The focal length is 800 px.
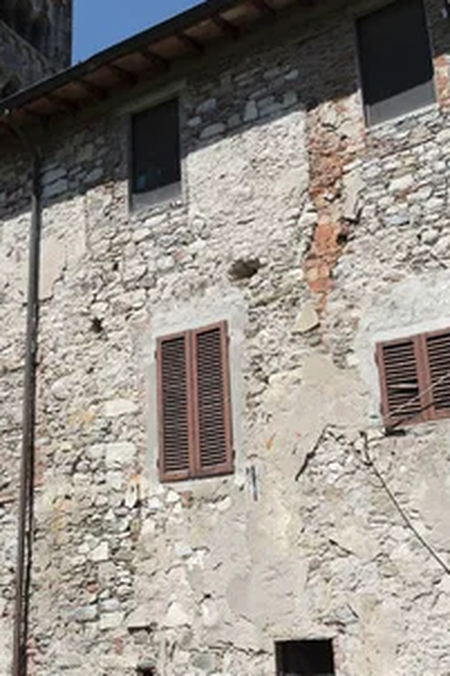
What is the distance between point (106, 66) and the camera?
31.8 feet

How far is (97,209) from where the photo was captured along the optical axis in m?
9.82

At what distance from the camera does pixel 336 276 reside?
26.0 feet

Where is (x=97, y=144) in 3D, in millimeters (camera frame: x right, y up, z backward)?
(-1608, 2432, -10160)

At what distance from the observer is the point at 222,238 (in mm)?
8750

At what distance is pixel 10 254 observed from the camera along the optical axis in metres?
10.4

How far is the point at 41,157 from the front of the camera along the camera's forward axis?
10.5 metres

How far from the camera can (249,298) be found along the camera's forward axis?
8372mm

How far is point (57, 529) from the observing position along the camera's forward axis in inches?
345

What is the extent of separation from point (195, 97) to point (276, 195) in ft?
6.15

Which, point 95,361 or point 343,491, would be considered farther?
point 95,361

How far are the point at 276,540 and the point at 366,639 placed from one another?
1.20m

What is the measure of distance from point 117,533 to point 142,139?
4762mm

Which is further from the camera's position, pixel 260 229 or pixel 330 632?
pixel 260 229

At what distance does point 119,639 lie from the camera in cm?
798

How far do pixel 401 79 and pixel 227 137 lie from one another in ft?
6.57

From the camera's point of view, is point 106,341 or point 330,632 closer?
point 330,632

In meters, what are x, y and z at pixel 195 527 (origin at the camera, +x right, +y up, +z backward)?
(-0.29, -1.90, -7.92)

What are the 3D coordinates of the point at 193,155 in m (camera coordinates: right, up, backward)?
(-0.36, 2.09, -9.27)

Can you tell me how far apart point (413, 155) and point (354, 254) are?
1.11 meters

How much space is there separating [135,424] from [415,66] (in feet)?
15.5
